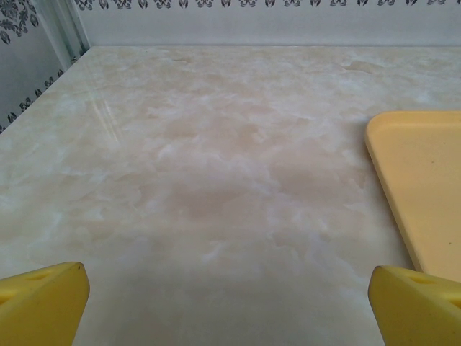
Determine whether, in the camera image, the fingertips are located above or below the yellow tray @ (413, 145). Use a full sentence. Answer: In the camera image, the fingertips are below the yellow tray @ (413, 145).
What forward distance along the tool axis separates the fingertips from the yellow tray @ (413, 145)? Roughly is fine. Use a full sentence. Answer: The approach depth from the fingertips to the yellow tray @ (413, 145) is about 6 inches.
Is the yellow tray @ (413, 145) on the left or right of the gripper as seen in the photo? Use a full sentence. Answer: To grasp the yellow tray @ (413, 145), the jaws have to slide right.
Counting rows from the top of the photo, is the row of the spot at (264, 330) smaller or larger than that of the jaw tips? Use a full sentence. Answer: The row number is larger for the spot at (264, 330).
